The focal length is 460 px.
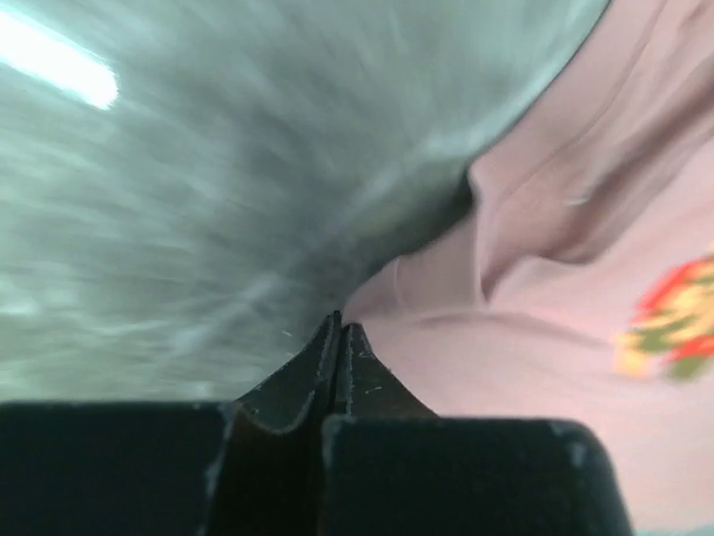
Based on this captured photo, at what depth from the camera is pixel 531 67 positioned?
0.145 m

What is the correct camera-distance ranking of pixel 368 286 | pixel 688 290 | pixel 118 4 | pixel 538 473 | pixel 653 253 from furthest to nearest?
pixel 688 290 > pixel 653 253 > pixel 368 286 > pixel 118 4 > pixel 538 473

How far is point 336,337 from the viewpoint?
0.122 meters

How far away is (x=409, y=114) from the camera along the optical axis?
0.141 metres

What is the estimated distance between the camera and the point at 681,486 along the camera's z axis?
0.367 metres

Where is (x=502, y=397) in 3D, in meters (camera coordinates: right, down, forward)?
(0.074, 0.066, 0.232)

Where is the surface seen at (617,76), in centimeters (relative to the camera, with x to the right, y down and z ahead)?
(8.7, -6.4, 15.2)

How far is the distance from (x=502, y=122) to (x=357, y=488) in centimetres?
14.5

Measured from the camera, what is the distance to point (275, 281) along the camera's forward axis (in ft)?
0.520

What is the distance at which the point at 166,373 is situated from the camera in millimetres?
165

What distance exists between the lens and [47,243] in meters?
0.130

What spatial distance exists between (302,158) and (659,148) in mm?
132

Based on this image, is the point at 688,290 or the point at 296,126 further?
the point at 688,290

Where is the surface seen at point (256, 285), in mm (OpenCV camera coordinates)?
(-34, 6, 157)

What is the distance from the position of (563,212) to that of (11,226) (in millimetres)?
181

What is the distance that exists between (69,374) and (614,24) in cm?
21.1

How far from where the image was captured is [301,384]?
89mm

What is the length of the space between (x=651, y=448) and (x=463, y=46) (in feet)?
1.034

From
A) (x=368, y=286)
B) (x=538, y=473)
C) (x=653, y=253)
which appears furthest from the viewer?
(x=653, y=253)

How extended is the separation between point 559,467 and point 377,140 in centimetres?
12.4

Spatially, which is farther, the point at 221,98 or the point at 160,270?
the point at 160,270

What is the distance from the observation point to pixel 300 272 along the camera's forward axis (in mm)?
159

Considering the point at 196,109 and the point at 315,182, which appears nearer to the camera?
the point at 196,109
